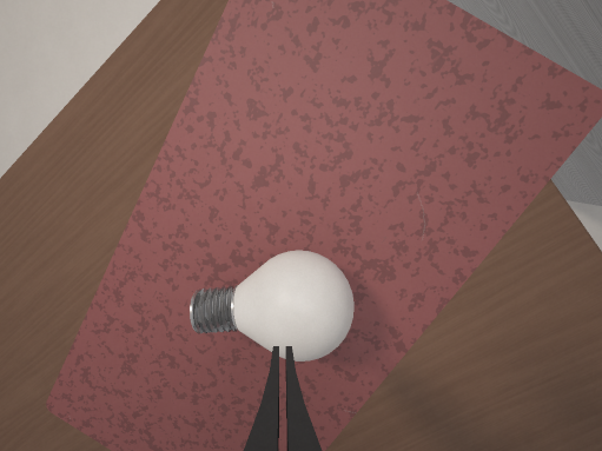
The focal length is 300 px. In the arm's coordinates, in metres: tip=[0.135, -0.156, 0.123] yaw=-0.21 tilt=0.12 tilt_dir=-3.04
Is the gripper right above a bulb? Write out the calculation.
Bulb: at (282, 306)
Going straight down, the gripper lands at: (289, 324)
Error right in the image ≈ -0.004 m
Error up in the image ≈ 0.007 m
Image right, in the arm's axes = (cos(yaw), sin(yaw)) = (cos(-0.21), sin(-0.21)) = (0.978, -0.208)
Image up, in the arm's axes = (-sin(yaw), cos(yaw)) = (0.208, 0.978)
Move = error right × image right + error up × image up = -0.004 × (0.978, -0.208) + 0.007 × (0.208, 0.978) = (-0.002, 0.008) m
New position = tip + move = (0.135, -0.156) + (-0.002, 0.008) = (0.133, -0.148) m
Length of the move = √((-0.002)² + 0.008²) = 0.008 m
Lined up (within 0.02 m)? 0.008 < 0.02, so yes
